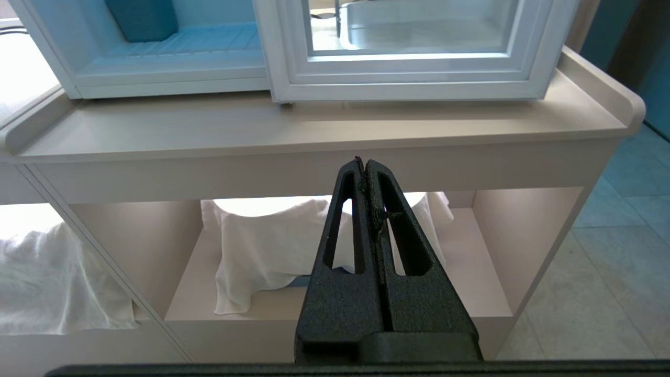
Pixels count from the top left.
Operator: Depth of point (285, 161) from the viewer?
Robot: approximately 46.7 centimeters
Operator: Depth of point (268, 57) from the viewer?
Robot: approximately 45.4 centimeters
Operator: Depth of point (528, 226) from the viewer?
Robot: approximately 68.0 centimeters
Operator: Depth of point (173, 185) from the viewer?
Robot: approximately 50.5 centimeters
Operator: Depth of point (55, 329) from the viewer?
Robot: approximately 82.0 centimeters
